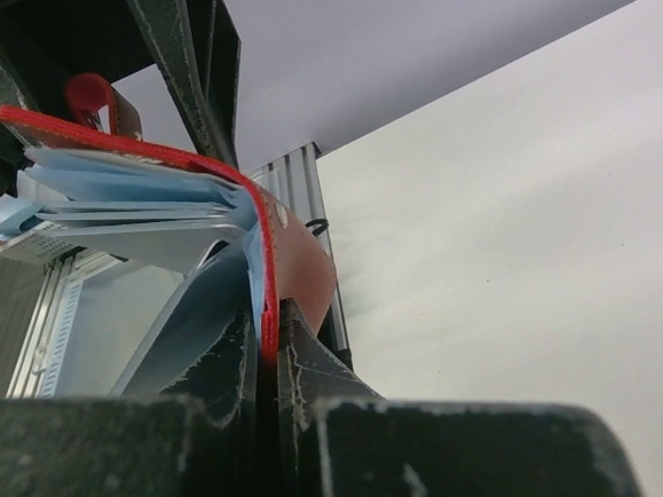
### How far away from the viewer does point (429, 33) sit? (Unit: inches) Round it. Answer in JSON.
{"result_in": 26}

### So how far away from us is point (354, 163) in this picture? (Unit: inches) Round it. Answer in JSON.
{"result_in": 27}

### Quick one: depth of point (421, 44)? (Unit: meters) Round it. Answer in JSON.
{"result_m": 0.67}

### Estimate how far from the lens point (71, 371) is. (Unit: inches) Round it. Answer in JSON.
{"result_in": 28}

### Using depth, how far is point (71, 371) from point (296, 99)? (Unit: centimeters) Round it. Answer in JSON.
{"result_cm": 53}

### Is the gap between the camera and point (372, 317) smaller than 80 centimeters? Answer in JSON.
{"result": true}

